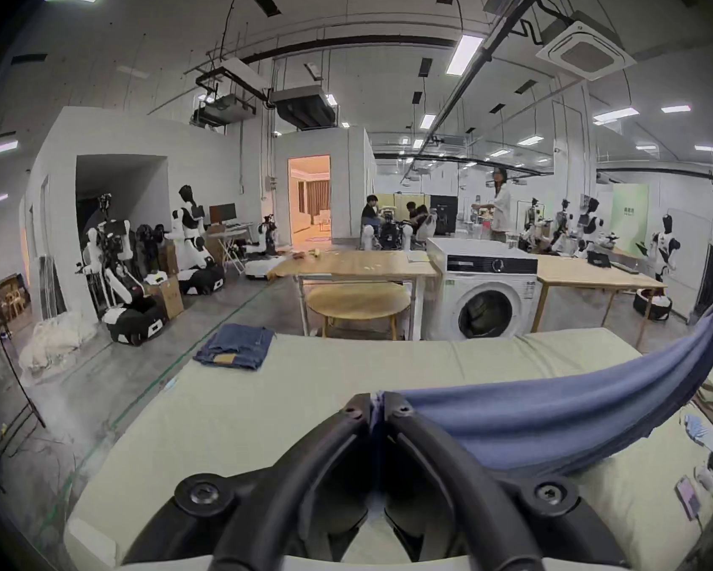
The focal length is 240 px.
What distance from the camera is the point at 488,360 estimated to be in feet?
2.467

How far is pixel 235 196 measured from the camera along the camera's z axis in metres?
5.229

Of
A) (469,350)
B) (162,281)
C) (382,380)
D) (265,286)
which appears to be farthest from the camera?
(265,286)

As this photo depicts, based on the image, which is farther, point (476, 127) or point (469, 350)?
point (476, 127)

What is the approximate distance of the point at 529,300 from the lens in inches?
46.65

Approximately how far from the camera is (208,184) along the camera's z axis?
14.370 feet

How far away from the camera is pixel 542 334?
855mm

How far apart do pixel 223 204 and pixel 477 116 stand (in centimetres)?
884.8

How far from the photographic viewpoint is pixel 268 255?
3.695 metres

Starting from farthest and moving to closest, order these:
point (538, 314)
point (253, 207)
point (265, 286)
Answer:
1. point (253, 207)
2. point (265, 286)
3. point (538, 314)

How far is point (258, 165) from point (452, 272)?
5.559 meters

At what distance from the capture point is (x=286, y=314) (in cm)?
245.8

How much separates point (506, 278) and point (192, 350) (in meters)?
2.437

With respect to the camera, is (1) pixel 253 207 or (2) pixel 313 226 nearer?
(1) pixel 253 207

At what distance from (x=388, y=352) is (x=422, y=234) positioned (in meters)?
4.550

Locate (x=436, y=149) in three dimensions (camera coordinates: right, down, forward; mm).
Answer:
(2660, -4622, 7039)

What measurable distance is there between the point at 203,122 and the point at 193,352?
5.283 metres

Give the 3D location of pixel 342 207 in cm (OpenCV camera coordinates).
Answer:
(-37.3, -197.6, 590.4)

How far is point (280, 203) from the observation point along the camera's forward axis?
19.612ft

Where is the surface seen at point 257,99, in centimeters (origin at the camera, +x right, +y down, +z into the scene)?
(-244.5, -442.7, 435.1)

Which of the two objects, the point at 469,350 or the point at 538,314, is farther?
the point at 538,314

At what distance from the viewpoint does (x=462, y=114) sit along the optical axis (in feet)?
22.130

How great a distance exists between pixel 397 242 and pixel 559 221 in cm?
426.4
